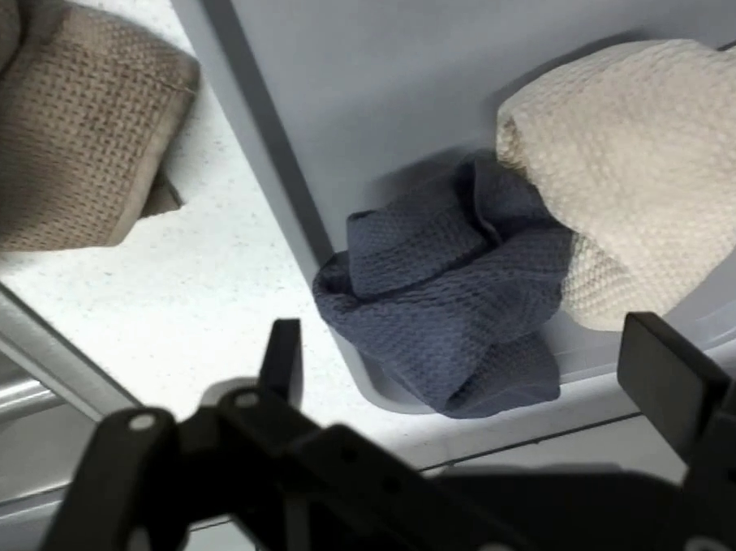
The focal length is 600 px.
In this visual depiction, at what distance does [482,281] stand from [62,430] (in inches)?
17.51

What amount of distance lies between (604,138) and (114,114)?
8.08 inches

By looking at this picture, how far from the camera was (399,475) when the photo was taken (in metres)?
0.088

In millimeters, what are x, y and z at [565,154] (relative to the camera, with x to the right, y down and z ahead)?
(83, -51, 255)

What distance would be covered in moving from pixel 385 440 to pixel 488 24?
36.0 centimetres

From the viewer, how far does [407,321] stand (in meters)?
0.289

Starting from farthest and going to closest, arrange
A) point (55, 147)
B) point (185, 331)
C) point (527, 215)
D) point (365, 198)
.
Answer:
point (185, 331), point (365, 198), point (527, 215), point (55, 147)

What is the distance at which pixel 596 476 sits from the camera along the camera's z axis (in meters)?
0.097

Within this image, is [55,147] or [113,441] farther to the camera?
[55,147]

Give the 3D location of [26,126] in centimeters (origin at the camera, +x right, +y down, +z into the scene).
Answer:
(-14.0, -6.1, 24.0)

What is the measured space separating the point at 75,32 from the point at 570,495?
249mm

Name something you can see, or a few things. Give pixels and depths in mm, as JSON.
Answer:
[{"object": "cream cloth", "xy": [654, 165], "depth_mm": 251}, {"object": "crumpled dark grey-blue cloth", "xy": [451, 311], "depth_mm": 282}]

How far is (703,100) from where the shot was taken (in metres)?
0.239

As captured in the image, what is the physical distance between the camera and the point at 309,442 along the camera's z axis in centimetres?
9.5

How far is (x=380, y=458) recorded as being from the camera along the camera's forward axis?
9.1 centimetres

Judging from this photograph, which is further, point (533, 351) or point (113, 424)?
point (533, 351)

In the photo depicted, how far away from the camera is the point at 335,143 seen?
11.77 inches

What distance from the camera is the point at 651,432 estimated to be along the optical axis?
0.542 m
